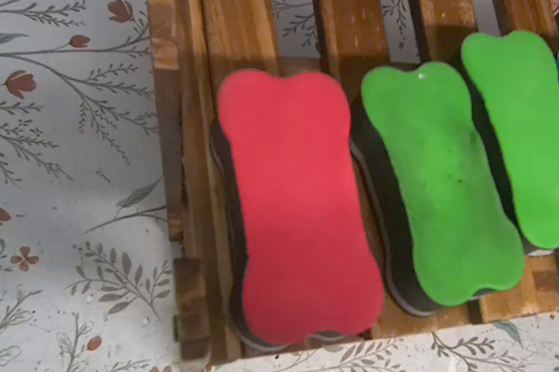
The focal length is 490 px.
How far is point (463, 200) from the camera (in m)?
0.14
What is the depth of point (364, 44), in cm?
17.0
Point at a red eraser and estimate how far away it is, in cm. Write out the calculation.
Pixel: (308, 286)
Edges: (286, 79), (316, 334)
Apparent size = sqrt((316 - 286)^2 + (334 - 79)^2) = 257 px
Real size ≈ 6.5 cm
Depth = focal length * real size / apparent size = 490 * 6.5 / 257 = 12.4 cm
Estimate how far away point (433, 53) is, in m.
0.18
